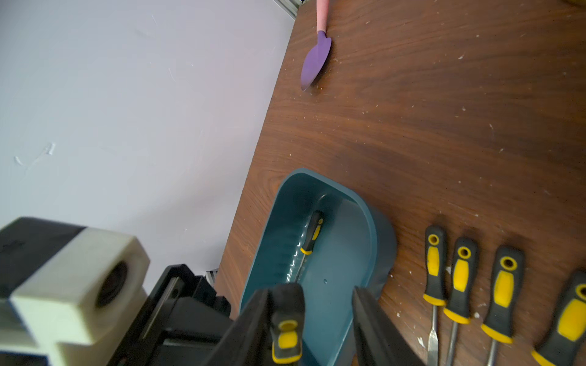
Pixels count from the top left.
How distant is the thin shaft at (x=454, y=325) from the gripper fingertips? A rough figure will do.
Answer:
about 16 cm
